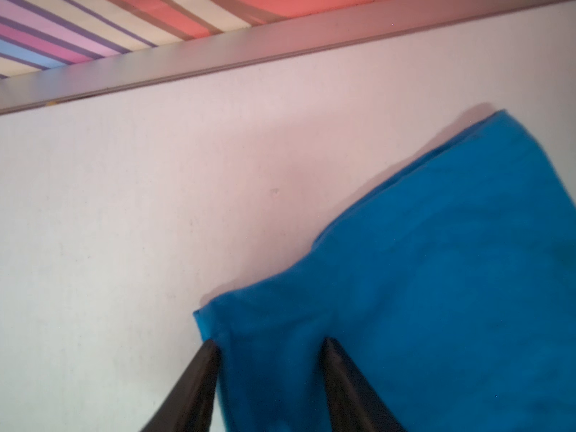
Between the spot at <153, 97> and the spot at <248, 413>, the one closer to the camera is the spot at <248, 413>.
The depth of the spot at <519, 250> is 10.4 cm.
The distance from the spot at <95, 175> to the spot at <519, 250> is 19.1 cm.
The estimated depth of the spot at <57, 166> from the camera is 11.5 cm.
